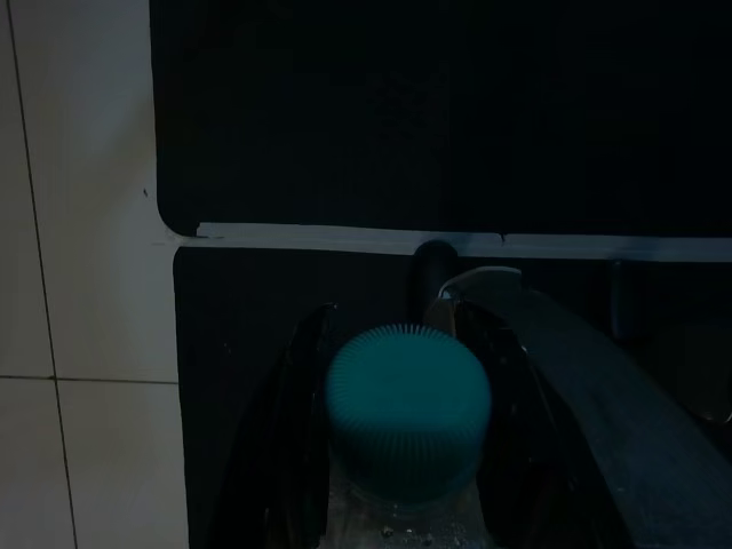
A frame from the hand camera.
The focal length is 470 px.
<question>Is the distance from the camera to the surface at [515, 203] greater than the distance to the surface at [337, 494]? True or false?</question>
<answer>true</answer>
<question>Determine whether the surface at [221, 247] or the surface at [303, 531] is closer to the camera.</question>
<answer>the surface at [303, 531]</answer>
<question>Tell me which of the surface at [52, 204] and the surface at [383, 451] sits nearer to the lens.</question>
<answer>the surface at [383, 451]</answer>
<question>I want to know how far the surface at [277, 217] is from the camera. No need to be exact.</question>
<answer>60 centimeters</answer>
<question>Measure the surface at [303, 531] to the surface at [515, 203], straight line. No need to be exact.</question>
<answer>56 centimeters</answer>
